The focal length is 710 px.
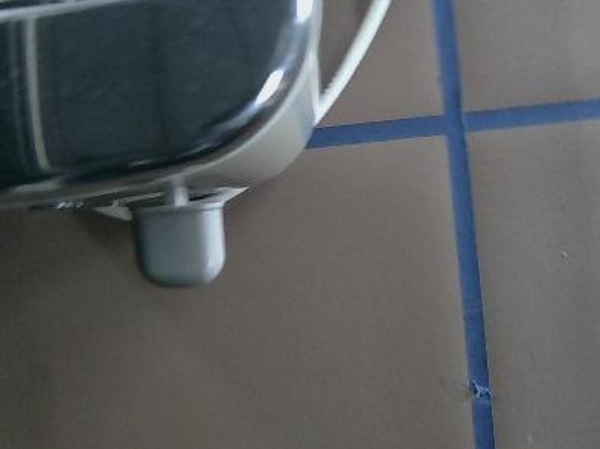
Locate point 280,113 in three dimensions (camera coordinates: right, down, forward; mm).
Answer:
(-5, -28, 180)

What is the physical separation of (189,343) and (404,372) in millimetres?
108

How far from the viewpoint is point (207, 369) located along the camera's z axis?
1.167 ft

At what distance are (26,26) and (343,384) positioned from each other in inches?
9.49

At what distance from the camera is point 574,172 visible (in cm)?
34.7

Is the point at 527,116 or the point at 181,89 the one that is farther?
the point at 527,116

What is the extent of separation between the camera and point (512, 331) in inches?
13.80

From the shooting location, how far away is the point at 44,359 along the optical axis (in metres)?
0.36

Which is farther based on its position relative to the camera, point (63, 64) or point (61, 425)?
point (61, 425)

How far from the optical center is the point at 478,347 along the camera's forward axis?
35.1 cm

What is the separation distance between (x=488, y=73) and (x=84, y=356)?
24.5cm

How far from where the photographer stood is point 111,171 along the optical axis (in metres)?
0.17

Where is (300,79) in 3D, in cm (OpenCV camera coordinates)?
(0.0, -3.6, 17.9)

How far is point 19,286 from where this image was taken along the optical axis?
14.06 inches

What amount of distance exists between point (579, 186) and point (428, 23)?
11.0 cm

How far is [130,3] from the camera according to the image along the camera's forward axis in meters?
0.17

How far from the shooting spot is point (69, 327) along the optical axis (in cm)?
35.7

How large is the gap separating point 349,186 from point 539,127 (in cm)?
9.8

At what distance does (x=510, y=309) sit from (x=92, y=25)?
10.05 inches

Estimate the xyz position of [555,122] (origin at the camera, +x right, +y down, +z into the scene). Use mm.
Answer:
(126, -50, 347)
